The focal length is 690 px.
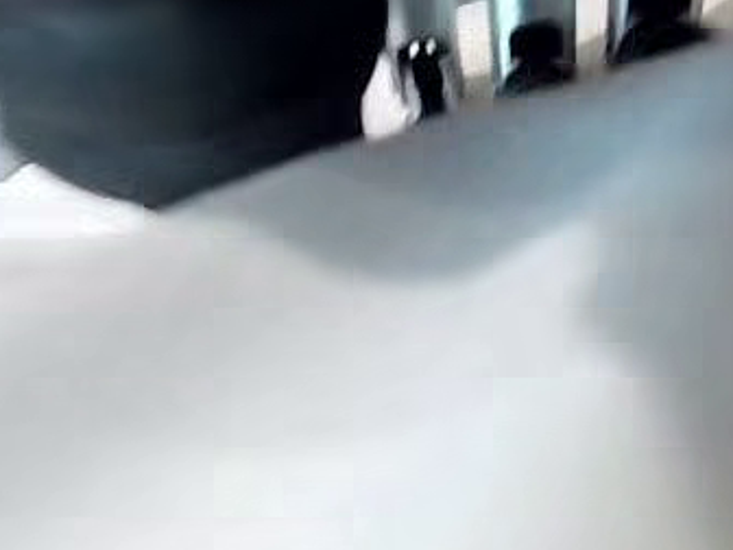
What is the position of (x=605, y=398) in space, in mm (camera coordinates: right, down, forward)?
(26, 13, 72)

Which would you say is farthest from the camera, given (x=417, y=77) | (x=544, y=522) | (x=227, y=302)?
(x=417, y=77)

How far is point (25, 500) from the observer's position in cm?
8.7

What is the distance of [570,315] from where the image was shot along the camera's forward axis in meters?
0.079

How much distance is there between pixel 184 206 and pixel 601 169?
6.2 cm

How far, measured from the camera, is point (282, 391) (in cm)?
8.6

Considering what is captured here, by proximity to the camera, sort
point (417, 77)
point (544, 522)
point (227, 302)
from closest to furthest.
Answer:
point (544, 522), point (227, 302), point (417, 77)

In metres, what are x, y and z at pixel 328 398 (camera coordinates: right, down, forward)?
(-0.004, 0.014, 0.084)

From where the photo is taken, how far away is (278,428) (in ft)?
0.274

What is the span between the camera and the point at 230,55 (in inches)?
2.89

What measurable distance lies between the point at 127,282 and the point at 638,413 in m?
0.071

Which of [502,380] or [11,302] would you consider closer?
[502,380]

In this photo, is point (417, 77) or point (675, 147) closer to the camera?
point (675, 147)

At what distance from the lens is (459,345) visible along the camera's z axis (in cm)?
8.2

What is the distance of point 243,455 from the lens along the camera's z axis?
0.083 m

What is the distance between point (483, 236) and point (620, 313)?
0.84 inches

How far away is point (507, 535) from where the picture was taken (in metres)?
0.066

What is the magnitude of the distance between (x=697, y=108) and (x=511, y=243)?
0.034 m

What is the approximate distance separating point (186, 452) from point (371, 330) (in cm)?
2.5

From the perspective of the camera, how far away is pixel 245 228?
102mm

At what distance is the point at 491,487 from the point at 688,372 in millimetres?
25

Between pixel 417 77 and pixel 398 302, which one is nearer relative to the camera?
pixel 398 302

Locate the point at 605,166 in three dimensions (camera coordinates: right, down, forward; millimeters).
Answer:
(32, -15, 90)
